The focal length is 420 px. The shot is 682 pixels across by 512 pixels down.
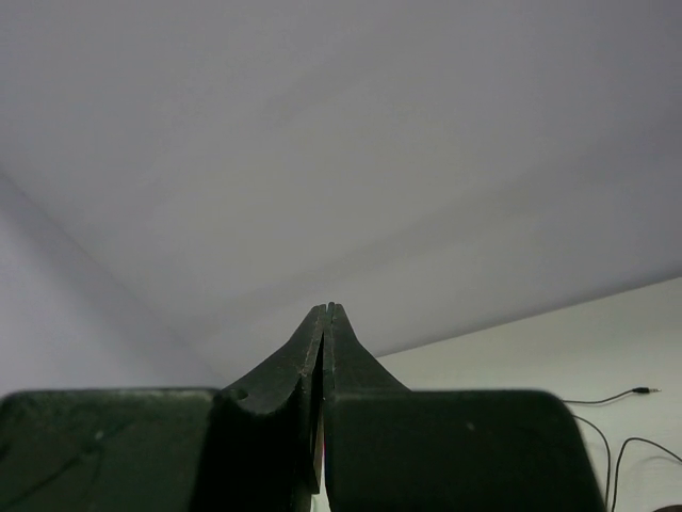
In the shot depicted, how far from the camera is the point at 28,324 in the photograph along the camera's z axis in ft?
2.638

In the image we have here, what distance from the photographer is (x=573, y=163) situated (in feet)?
2.079

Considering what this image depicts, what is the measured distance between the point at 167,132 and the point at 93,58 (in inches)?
6.18

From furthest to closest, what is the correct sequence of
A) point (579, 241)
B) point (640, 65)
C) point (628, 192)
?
point (579, 241), point (628, 192), point (640, 65)

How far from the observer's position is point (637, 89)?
1.833 feet

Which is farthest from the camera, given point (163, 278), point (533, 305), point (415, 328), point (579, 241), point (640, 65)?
point (163, 278)

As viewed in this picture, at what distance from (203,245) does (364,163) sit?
0.401m

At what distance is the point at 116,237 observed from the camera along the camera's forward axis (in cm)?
92.3

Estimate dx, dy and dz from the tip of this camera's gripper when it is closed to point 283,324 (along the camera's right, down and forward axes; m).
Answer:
(-0.133, 0.134, 0.834)

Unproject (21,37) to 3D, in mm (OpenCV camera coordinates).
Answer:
(-528, -363, 686)

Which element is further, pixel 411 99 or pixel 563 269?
pixel 563 269

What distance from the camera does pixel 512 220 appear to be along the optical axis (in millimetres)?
710

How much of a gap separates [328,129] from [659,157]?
49.1 cm

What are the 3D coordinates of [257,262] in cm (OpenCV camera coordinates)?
(-18.0, 0.8, 88.5)

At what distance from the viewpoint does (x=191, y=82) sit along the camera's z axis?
2.216ft

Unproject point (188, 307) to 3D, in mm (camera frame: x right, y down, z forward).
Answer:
(-375, 117, 1017)

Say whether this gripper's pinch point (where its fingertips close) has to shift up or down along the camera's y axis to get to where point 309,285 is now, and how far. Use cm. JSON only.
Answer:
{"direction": "down", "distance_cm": 3.6}

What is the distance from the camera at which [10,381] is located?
0.752 metres

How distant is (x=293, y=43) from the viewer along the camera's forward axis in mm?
609

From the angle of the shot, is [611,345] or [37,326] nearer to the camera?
[611,345]

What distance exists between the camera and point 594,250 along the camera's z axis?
71.1 centimetres

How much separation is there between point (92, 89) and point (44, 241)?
360mm

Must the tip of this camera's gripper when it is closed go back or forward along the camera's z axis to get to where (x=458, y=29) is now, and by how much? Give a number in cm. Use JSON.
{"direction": "forward", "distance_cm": 40.9}

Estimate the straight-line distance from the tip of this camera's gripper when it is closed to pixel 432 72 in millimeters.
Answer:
547

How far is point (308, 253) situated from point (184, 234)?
266 millimetres

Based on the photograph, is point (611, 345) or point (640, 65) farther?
point (611, 345)

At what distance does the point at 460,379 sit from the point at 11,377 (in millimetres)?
825
